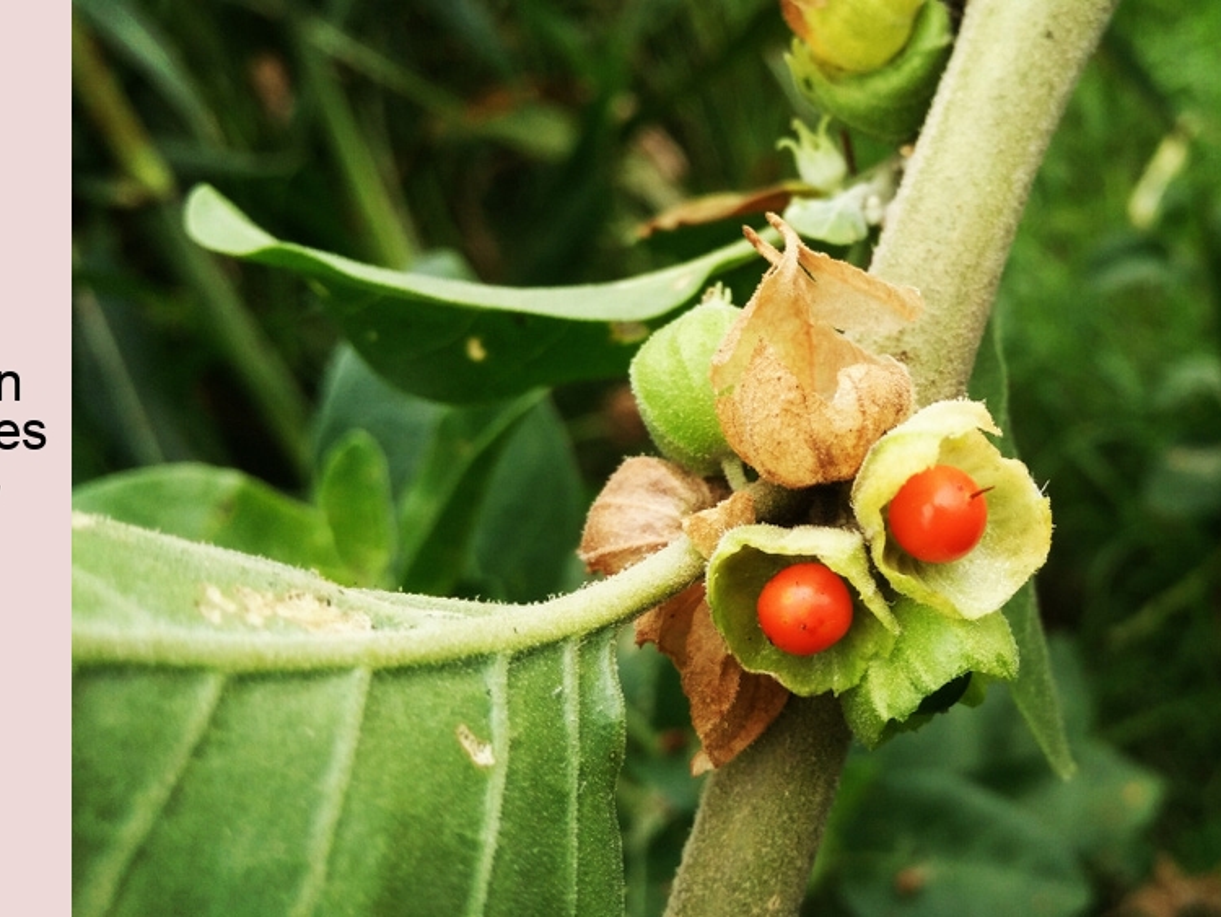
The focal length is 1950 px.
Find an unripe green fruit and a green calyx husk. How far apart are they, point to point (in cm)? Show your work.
Unripe green fruit: pixel (684, 386), depth ≈ 12.3 cm
Green calyx husk: pixel (1003, 500), depth ≈ 11.9 cm
Offset in the image plane ≈ 2.0 cm
Depth offset = 12.3 − 11.9 = 0.4 cm
Total distance = √(offset in the image plane² + depth offset²) = √(2.0² + 0.4²) = 2.0 cm
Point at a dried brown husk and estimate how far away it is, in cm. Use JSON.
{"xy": [811, 365], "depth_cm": 11.9}
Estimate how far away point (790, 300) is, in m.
0.118
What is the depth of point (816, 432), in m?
0.116
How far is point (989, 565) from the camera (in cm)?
11.9
